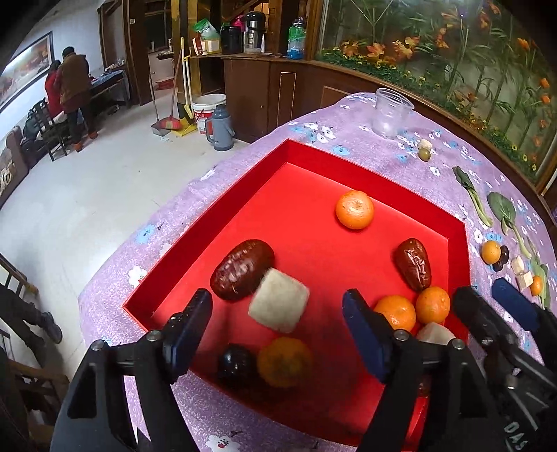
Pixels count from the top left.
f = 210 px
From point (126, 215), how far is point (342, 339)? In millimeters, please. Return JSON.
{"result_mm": 1435}
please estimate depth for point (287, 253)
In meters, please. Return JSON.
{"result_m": 0.176}
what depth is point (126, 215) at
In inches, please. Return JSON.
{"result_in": 44.1}
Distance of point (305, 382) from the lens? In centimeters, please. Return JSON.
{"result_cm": 11.6}
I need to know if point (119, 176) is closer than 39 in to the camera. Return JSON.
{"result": false}
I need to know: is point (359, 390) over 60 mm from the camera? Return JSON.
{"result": true}
